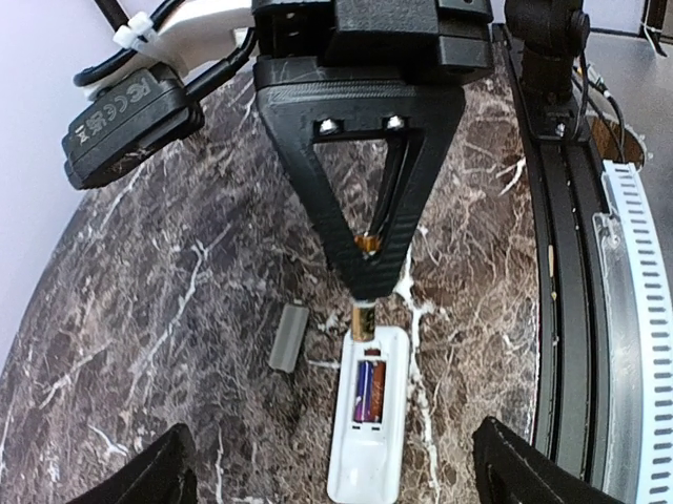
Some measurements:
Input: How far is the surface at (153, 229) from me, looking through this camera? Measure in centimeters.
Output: 43.6 centimeters
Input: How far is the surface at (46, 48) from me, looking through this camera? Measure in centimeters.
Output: 46.1 centimeters
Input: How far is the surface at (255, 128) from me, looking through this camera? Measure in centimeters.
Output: 48.2 centimeters
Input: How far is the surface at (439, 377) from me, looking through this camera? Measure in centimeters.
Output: 24.6 centimeters
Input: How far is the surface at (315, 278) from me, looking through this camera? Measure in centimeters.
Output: 32.2 centimeters
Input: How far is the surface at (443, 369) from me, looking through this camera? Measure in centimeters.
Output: 24.8 centimeters
